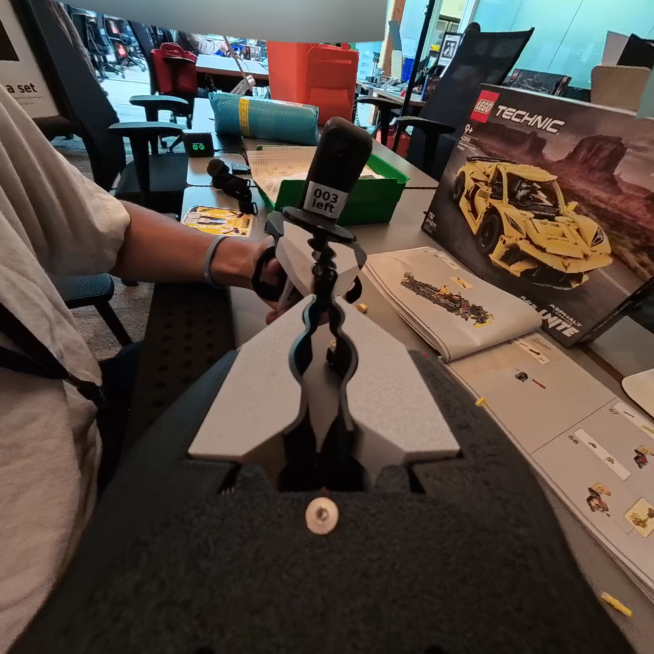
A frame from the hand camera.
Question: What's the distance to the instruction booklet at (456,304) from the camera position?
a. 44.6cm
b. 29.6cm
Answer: a

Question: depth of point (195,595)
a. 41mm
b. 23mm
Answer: a

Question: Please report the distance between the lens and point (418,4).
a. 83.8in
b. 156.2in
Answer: b

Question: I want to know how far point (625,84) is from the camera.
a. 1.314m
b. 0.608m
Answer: a

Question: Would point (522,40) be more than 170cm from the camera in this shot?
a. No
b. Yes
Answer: a

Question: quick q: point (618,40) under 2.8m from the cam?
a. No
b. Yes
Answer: b

